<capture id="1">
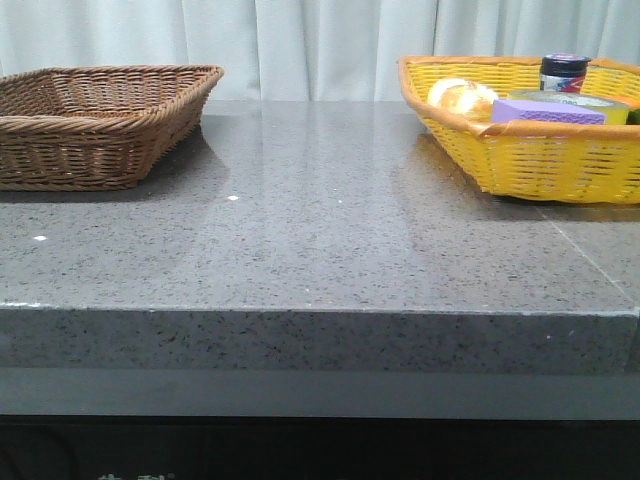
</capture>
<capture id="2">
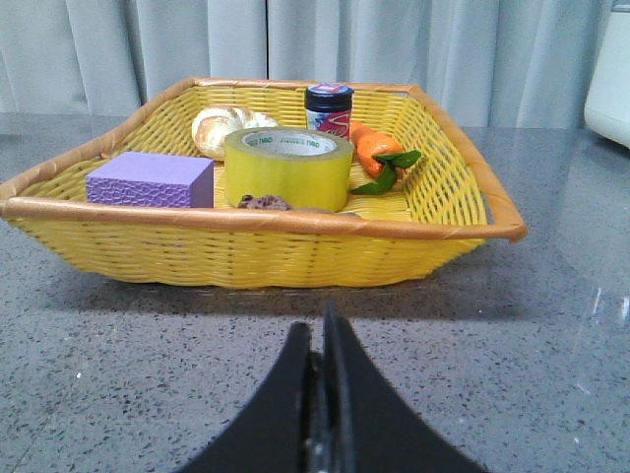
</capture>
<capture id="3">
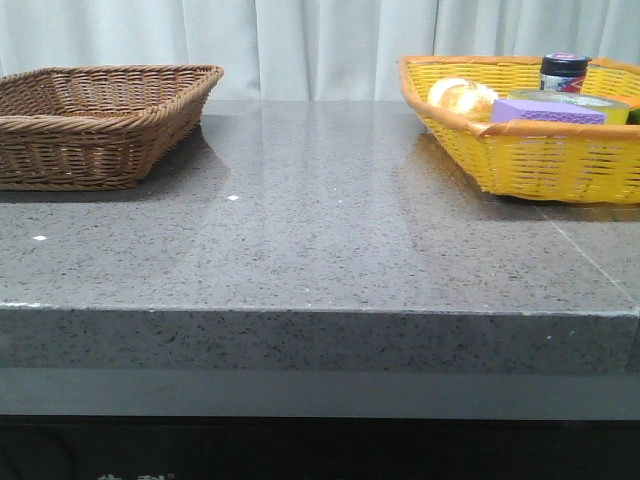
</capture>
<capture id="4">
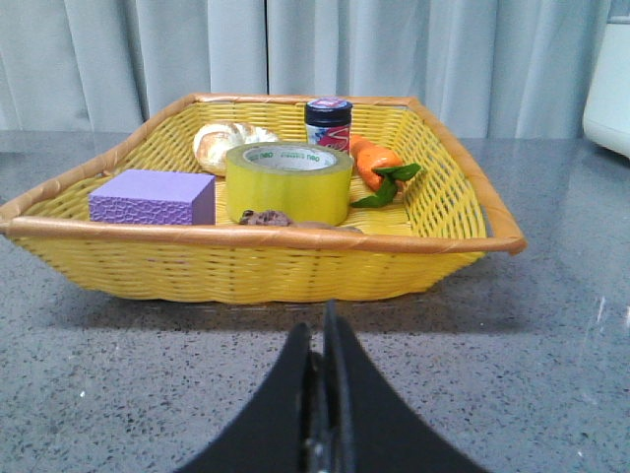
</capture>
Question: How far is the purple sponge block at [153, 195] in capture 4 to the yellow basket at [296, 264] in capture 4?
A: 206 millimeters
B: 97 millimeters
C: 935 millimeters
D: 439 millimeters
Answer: B

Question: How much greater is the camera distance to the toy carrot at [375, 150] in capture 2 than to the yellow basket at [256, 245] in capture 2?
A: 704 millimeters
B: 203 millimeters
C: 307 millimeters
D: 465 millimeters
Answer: B

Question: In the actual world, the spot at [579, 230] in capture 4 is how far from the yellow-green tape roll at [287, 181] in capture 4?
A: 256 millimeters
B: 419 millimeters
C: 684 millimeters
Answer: A

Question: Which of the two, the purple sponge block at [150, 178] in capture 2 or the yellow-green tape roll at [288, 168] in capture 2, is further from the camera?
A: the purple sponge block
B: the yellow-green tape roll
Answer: B

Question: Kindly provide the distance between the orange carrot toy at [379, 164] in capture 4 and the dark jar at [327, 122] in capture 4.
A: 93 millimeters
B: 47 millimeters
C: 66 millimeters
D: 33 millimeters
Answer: C

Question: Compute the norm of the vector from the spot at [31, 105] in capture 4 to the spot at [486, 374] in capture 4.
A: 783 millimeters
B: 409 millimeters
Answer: A

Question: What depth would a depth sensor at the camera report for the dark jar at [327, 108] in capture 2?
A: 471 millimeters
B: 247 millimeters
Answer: A

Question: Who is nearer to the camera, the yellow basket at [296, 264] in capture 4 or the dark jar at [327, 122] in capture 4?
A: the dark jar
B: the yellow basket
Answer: B

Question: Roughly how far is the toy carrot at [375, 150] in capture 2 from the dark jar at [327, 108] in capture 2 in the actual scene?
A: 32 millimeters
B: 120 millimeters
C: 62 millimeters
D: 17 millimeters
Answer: C

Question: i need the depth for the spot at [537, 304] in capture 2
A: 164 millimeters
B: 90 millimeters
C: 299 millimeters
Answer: C

